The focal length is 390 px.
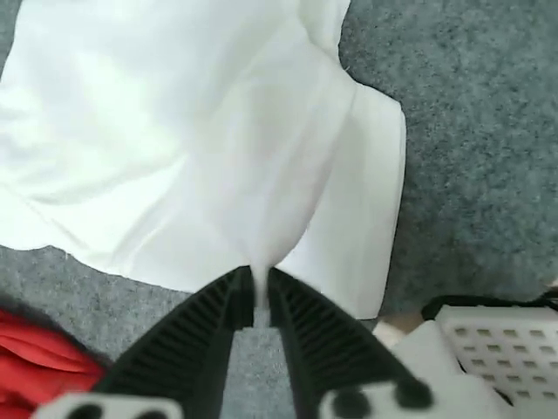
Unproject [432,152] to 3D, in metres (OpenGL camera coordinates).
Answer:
(0.072, 0.027, -0.185)

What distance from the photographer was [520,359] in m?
0.179

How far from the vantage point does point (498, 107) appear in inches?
6.93

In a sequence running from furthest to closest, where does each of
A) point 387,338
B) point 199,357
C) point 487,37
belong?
point 387,338 → point 487,37 → point 199,357

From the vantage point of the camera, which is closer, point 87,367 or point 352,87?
point 352,87

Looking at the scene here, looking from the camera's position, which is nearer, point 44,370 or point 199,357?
point 199,357

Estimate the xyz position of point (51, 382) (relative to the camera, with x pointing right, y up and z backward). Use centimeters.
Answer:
(-13.2, -10.0, -23.0)

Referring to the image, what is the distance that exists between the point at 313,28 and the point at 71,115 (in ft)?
0.416

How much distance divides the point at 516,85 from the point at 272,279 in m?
0.140

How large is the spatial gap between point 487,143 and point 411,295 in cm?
7.9

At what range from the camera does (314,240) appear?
0.639ft

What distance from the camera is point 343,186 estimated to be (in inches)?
7.52

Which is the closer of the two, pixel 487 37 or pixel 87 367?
pixel 487 37

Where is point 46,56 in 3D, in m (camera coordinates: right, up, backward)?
(-0.116, 0.077, -0.197)

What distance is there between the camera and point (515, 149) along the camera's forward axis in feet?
0.577

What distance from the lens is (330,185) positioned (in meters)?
0.191

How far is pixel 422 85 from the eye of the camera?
0.594ft

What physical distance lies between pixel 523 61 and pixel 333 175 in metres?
0.094

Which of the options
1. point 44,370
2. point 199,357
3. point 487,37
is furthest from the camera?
point 44,370

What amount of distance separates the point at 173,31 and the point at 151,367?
15.3cm

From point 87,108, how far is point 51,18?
0.154ft

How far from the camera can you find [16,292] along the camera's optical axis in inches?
9.77

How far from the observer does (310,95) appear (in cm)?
17.2
